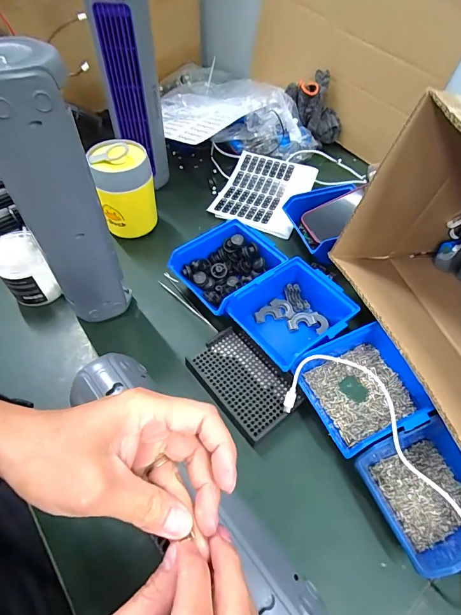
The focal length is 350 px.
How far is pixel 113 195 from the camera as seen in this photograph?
0.534 meters

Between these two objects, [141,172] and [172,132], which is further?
[172,132]

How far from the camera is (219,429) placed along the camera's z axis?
9.05 inches

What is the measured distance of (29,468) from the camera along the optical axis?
0.201 meters

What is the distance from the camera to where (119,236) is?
1.991 ft

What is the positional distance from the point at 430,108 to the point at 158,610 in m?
0.462

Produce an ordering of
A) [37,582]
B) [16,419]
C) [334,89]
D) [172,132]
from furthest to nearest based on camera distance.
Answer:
[334,89] → [172,132] → [37,582] → [16,419]

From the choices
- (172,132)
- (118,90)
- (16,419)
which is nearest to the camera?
(16,419)

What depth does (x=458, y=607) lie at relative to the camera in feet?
1.086

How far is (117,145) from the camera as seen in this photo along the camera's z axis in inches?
21.18

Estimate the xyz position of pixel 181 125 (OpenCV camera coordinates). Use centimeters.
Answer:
(-9.9, -36.7, 71.3)

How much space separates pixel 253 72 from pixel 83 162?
84.3cm

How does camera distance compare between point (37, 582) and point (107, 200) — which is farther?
point (107, 200)

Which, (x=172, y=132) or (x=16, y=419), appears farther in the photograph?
(x=172, y=132)

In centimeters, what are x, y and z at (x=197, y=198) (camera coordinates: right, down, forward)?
(-6.5, -21.3, 69.0)

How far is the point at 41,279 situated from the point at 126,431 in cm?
35.7

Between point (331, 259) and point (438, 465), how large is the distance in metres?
0.278

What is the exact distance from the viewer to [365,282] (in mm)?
463

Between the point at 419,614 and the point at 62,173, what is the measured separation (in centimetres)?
53.5

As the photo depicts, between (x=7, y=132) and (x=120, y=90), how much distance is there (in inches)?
14.80

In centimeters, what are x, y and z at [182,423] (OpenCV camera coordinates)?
(-3.1, 7.5, 22.8)

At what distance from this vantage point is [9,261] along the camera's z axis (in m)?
0.470

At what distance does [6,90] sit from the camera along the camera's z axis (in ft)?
0.889
